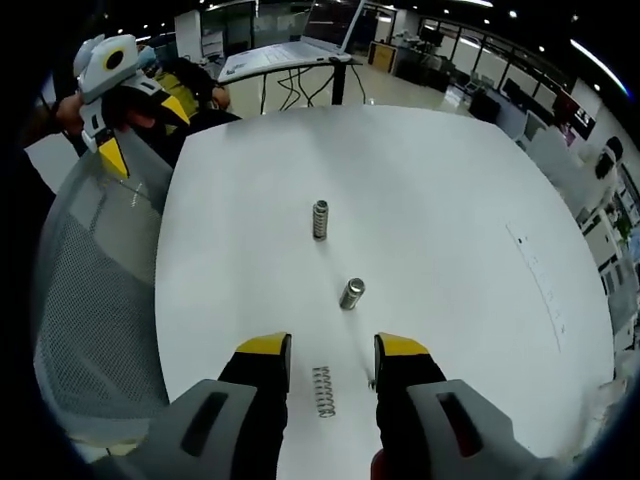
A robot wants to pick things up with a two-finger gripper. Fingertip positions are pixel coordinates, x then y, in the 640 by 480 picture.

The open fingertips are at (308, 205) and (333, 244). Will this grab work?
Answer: Yes

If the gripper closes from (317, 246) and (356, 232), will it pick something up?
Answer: No

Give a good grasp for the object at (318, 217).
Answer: [[301, 230], [338, 216]]

